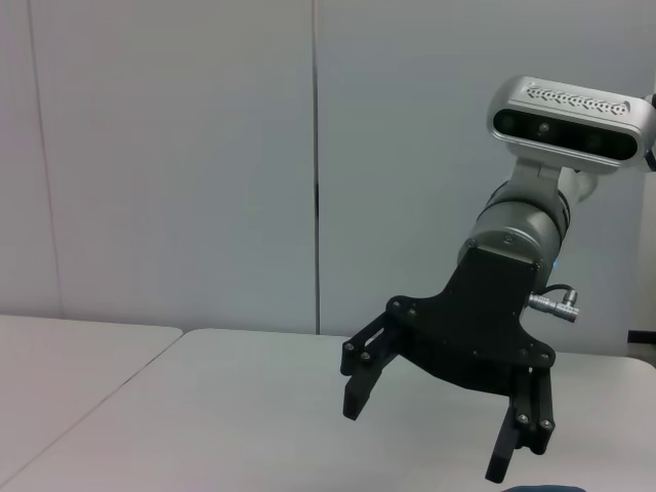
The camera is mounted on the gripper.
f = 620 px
<question>Give me the range from the camera to the spot at pixel x=151, y=306. [centimetres] Just the number.</question>
<answer>88.6</answer>
<question>how far the spot at pixel x=29, y=396 from the spot at pixel x=554, y=380
[centimetres] Just the number.</question>
<answer>56.5</answer>
<question>Can you tell how far the spot at pixel x=29, y=396 is from the camera? [centimetres] Just the number.</question>
<answer>66.6</answer>
<question>What's the as-the-crow-flies distance from the spot at pixel x=156, y=112 to the spot at pixel x=371, y=437? [centimetres] Just the number.</question>
<answer>50.3</answer>
<question>Compare the depth of the spot at pixel x=371, y=437 and the spot at pixel x=412, y=322. Which is farther?</question>
<answer>spot at pixel x=371, y=437</answer>
<question>Estimate the camera's range to the spot at pixel x=554, y=380. [centimetres] Just the number.</question>
<answer>69.3</answer>
<question>i need the depth for the spot at pixel x=367, y=454
[centimetres] Just the number.</question>
<answer>54.9</answer>
